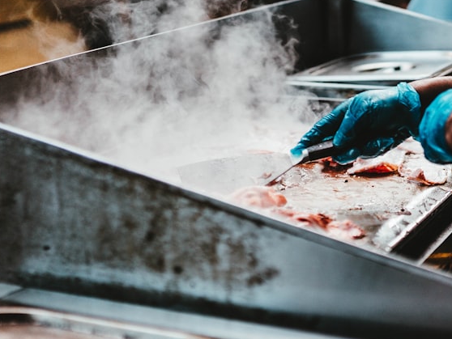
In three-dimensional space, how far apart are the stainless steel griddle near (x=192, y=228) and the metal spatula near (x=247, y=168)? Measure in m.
~0.33m.
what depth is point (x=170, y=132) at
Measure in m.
~1.64m.
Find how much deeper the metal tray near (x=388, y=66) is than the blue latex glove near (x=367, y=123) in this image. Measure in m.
~0.50m.
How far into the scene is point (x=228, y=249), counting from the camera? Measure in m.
~1.11m.
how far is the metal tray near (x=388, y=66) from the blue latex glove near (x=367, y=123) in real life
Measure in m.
~0.52m.
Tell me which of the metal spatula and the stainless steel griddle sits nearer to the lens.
The stainless steel griddle.
